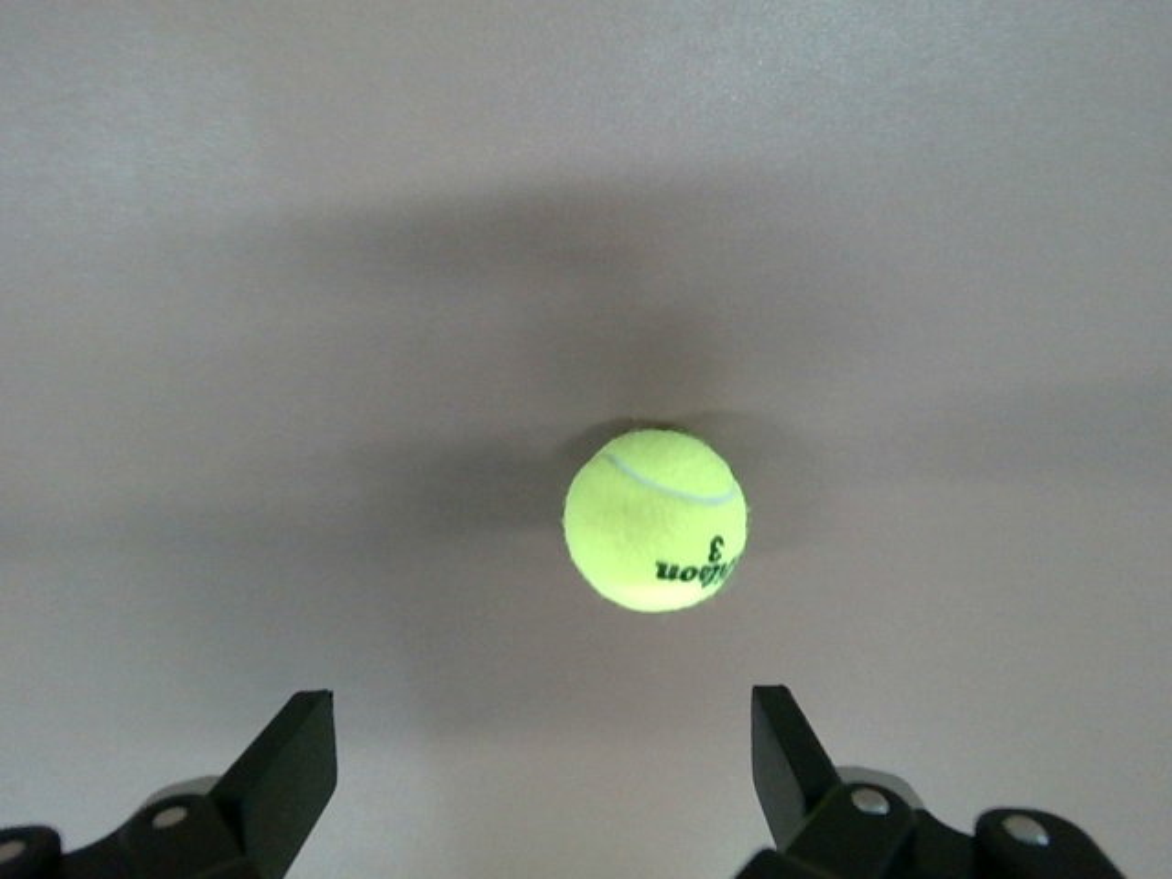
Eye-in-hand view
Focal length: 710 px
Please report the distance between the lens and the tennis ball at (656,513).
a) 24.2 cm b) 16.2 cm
a)
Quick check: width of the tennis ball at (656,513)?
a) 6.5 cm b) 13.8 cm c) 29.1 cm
a)
